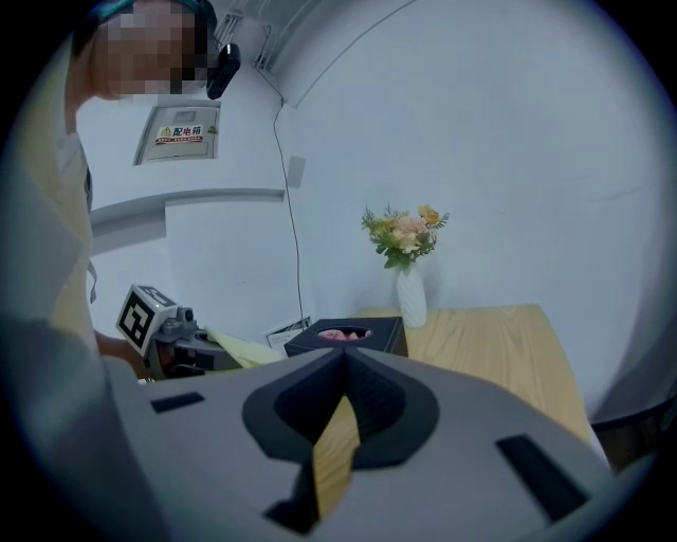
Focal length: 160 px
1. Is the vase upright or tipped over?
The vase is standing upright.
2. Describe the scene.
A gripper points over a wooden table with a dark box and a white vase of flowers on it, against a pale wall. On the left, a person wearing a head strap is beside another gripper-like device with a black-and-white marker. A panel with a warning label is on the wall behind them.
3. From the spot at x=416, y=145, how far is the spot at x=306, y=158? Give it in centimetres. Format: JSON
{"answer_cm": 68.6}
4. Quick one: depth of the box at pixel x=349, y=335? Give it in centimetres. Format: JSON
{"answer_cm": 29.0}
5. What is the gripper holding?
Nothing
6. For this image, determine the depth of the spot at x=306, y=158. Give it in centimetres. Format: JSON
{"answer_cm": 86.2}
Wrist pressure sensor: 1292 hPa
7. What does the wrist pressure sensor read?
1292 hPa
